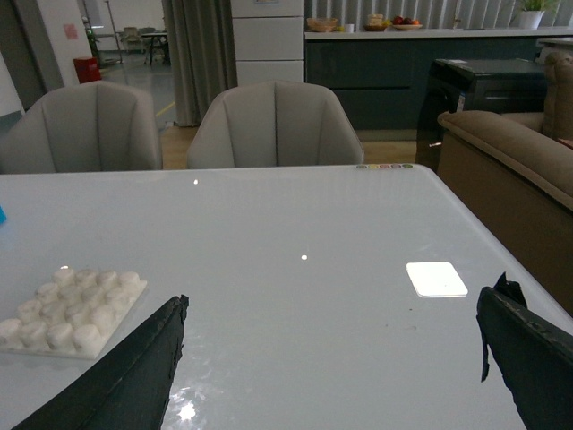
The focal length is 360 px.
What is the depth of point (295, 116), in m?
1.004
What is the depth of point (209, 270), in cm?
53.6
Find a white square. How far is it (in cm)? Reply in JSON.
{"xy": [434, 278], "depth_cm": 51.6}
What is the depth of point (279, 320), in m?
0.448
